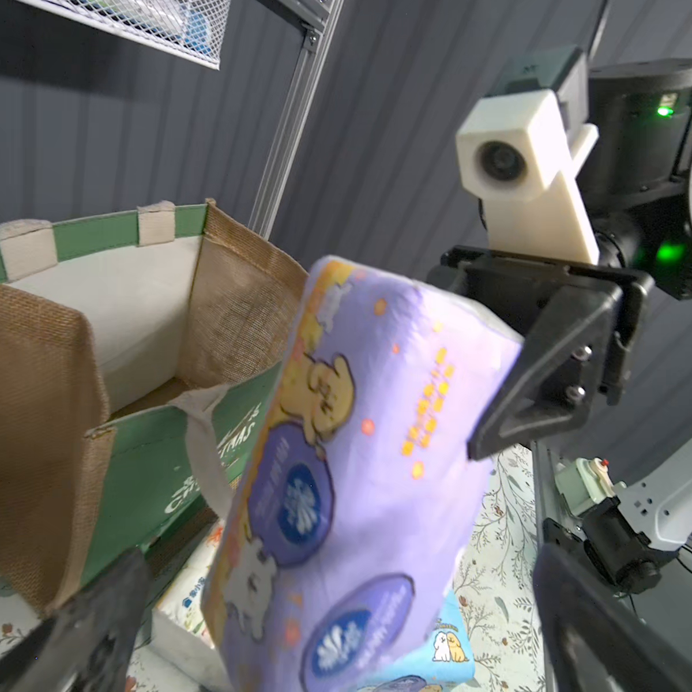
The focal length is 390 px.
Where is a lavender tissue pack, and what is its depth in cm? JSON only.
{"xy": [359, 493], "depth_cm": 10.9}
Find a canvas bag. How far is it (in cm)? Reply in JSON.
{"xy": [25, 436], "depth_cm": 28.9}
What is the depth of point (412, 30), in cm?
65.2
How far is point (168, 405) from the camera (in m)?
0.20
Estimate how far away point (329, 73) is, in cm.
72.5
